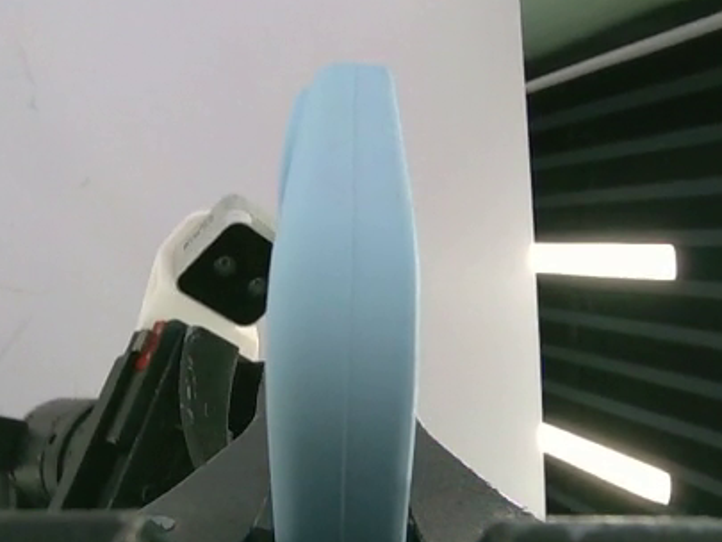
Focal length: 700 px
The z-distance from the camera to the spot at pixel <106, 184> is 78.4 cm.
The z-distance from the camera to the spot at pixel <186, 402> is 23.7 cm.
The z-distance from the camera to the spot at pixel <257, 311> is 29.7 cm.
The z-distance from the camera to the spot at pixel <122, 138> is 78.9 cm.
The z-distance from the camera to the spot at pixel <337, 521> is 7.4 cm.
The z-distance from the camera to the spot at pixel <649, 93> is 188.4 cm.
